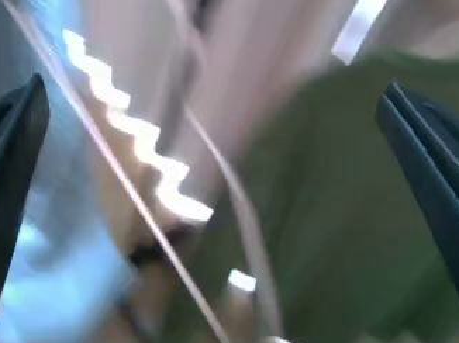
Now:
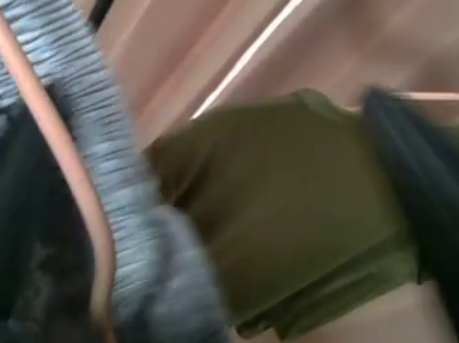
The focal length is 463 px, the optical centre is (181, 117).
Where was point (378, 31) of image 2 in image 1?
[453, 7]
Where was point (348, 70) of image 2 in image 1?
[433, 54]
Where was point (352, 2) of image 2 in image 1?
out of view
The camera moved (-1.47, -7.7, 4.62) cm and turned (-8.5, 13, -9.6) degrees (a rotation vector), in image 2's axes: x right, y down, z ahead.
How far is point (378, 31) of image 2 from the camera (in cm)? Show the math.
In image 1: (453, 7)
Lens distortion: small
With the camera's turn undone = (453, 7) rotated by (8.5, -13, 9.6) degrees = (352, -17)
Shift in y = -17 - 31 = -48 px
Pixels from centre = -17 - 117 = -134 px
Depth = (focal length * move down - pixels from centre * move ahead) / shift = (463 * (-7.7) - (-134) * 4.62) / (-48) = (-3565.1 - (-619.08)) / (-48) = -2946.02 / (-48) = 61.4 cm
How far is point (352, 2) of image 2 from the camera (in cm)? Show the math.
In image 1: out of view, so can't triangulate
Depth by eye ≈ 62.2 cm
